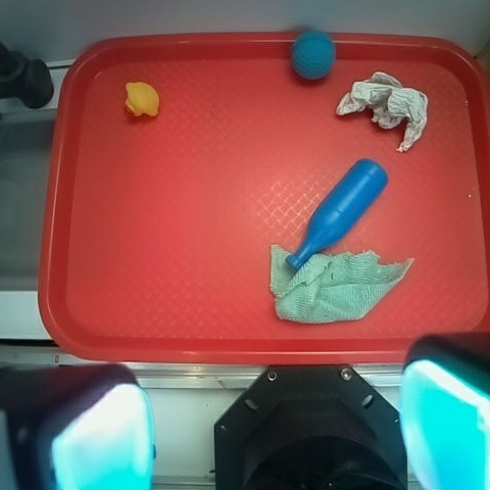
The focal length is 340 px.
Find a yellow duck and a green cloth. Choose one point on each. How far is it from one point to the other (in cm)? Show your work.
Yellow duck: at (141, 99), depth ≈ 31.2 cm
Green cloth: at (332, 285), depth ≈ 29.8 cm
Offset in the image plane ≈ 24.9 cm
Depth offset = 31.2 - 29.8 = 1.4 cm
Distance = sqrt(offset in the image plane^2 + depth offset^2) = sqrt(24.9^2 + 1.4^2) = 24.9 cm
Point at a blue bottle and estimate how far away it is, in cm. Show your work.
Location: (343, 210)
Edges: (291, 269), (379, 165)
Size in the image = sqrt((379 - 291)^2 + (269 - 165)^2) = 136 px
Actual size ≈ 12.2 cm
Distance from the camera = focal length * actual size / size in the image = 340 * 12.2 / 136 = 30.5 cm
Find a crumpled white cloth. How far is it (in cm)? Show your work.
Location: (388, 101)
Edges: (352, 86), (423, 129)
Size in the image = sqrt((423 - 352)^2 + (129 - 86)^2) = 83 px
Actual size ≈ 8.1 cm
Distance from the camera = focal length * actual size / size in the image = 340 * 8.1 / 83 = 33.2 cm
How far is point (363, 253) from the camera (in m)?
0.308
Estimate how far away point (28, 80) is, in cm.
30.7
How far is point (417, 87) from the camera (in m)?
0.350
